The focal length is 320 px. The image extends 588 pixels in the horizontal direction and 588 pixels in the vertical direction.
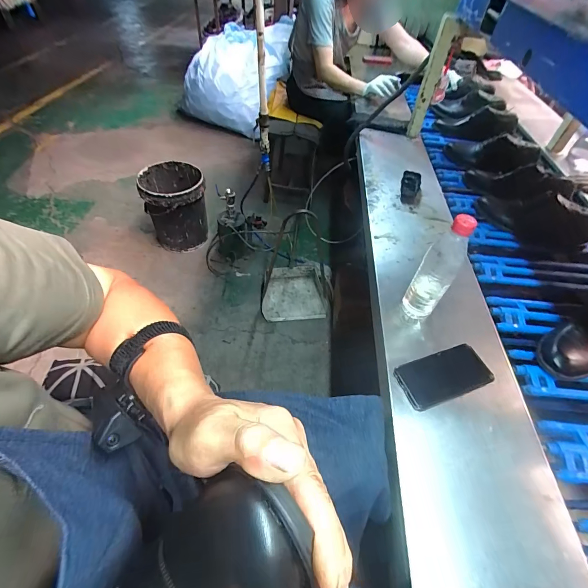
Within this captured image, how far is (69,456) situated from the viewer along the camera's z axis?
0.826 ft

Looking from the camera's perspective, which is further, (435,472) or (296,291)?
(296,291)

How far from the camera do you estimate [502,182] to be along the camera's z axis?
1.037 meters

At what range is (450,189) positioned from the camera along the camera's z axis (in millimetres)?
1131

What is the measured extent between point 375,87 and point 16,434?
1.723 meters

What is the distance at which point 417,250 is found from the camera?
2.626 feet

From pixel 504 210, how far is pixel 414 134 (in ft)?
1.565

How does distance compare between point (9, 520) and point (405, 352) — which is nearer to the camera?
point (9, 520)

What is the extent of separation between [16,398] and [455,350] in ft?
2.075

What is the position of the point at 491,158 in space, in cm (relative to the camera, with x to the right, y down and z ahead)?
(73.2, -50.0, 118.4)

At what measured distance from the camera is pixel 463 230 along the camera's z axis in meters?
0.499

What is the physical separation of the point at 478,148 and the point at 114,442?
4.681 ft

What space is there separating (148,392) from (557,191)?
1152 mm

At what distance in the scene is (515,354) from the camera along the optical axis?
681 millimetres

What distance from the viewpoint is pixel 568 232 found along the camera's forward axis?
881mm

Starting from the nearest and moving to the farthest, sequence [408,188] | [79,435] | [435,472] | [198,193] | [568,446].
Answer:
1. [79,435]
2. [435,472]
3. [568,446]
4. [408,188]
5. [198,193]

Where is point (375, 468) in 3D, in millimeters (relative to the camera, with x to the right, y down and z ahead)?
(110, 234, 430)

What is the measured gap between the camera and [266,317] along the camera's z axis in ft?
5.304

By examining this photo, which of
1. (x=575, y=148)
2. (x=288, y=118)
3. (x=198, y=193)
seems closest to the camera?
(x=575, y=148)

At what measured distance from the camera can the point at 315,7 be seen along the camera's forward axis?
4.791 feet

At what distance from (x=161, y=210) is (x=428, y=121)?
4.611 feet

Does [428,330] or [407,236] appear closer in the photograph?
[428,330]

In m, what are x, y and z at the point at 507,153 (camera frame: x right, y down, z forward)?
(0.767, -0.505, 1.151)
